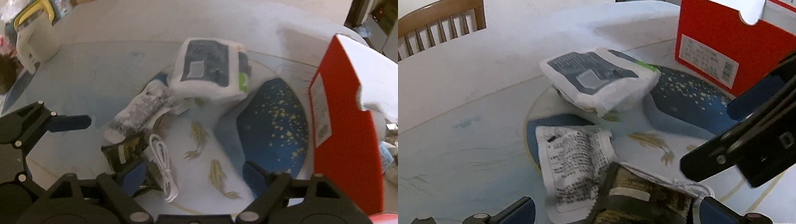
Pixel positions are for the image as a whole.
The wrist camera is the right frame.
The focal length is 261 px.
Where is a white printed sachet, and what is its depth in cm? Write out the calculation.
Pixel: (573, 169)
Edge pixels: (542, 178), (608, 169)
Apparent size = sqrt((608 - 542)^2 + (178 - 169)^2) = 67 px
True size ≈ 5.0 cm
Distance = focal length * true size / apparent size = 261 * 5.0 / 67 = 19.5 cm
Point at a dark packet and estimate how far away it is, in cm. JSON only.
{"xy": [642, 212], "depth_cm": 15.1}
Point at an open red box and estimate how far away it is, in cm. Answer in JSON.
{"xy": [732, 43], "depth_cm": 28.1}
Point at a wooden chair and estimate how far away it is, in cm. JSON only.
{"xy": [435, 24], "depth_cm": 80.5}
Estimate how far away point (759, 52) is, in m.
0.26
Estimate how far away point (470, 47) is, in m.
0.41
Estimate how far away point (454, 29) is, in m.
0.87
